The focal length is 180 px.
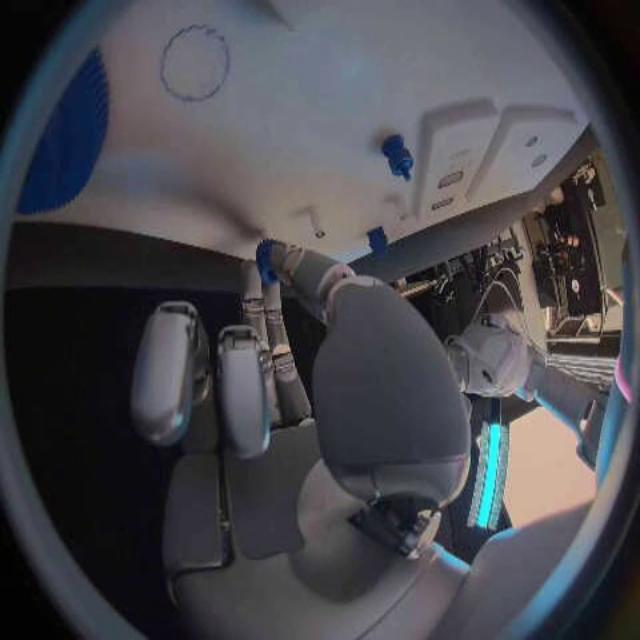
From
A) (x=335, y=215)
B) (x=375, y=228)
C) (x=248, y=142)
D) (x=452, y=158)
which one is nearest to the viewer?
(x=248, y=142)

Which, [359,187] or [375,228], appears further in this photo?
[375,228]

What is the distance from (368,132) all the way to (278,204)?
67 mm

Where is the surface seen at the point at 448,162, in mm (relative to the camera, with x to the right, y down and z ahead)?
(95, -90, 87)

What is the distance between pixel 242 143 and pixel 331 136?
0.043 m

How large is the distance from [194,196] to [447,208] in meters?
0.241

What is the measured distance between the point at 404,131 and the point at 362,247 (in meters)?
0.150

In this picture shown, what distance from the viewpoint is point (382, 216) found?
160 mm

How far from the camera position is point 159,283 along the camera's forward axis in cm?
13.5

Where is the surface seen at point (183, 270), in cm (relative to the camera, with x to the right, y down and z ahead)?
(-11.9, -3.7, 13.5)

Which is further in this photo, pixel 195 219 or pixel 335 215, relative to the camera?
pixel 335 215

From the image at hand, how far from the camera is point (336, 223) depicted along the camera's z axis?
155 millimetres

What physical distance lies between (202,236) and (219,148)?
64 millimetres

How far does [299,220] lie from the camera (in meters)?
0.135

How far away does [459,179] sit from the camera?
0.350 feet

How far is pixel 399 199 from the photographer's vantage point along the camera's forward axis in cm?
13.7

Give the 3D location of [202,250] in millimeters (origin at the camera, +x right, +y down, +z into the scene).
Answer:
(-89, -44, 121)

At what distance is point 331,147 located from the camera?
78 mm

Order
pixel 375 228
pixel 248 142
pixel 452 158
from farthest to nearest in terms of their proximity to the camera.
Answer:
pixel 375 228
pixel 452 158
pixel 248 142

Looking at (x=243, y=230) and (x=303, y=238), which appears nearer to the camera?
(x=243, y=230)

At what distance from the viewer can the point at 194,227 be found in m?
0.096

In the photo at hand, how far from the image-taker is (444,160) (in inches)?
3.40

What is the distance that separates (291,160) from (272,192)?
2.3 cm
